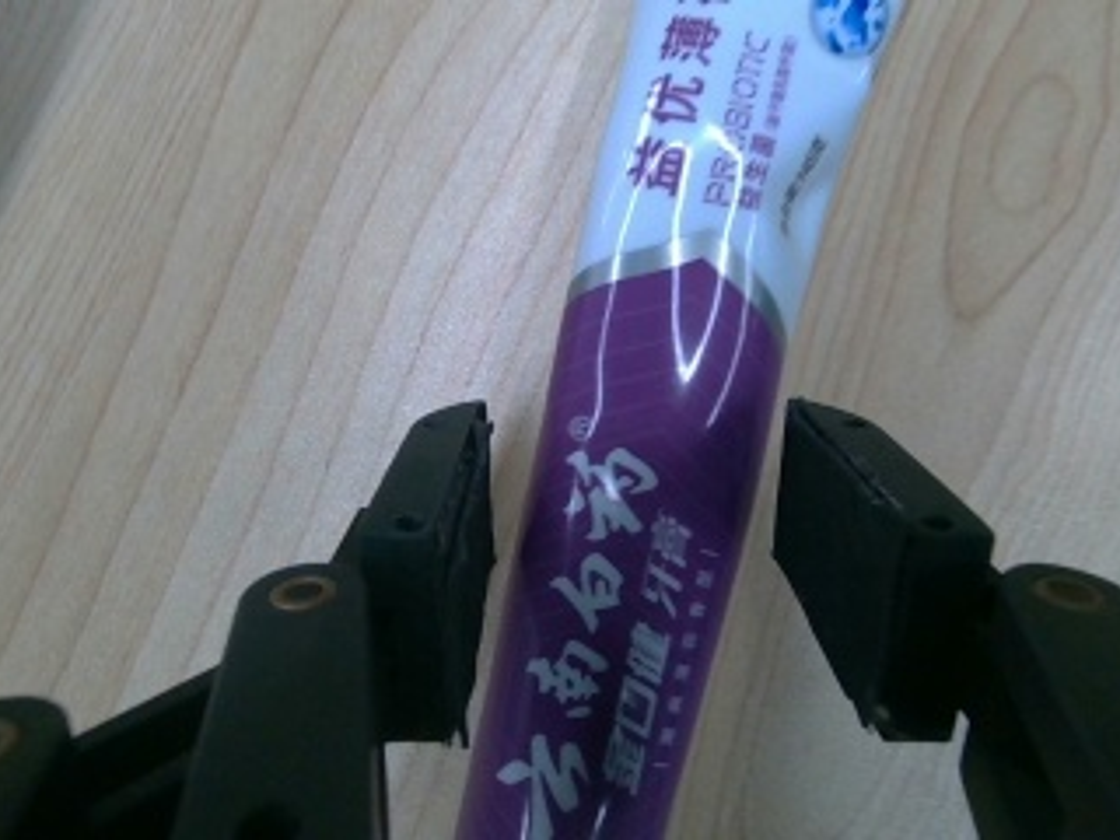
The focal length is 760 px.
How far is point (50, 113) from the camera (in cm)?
12.9
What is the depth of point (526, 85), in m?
0.129
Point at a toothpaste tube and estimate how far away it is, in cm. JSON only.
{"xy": [743, 85], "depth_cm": 11.1}
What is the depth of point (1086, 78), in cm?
12.8
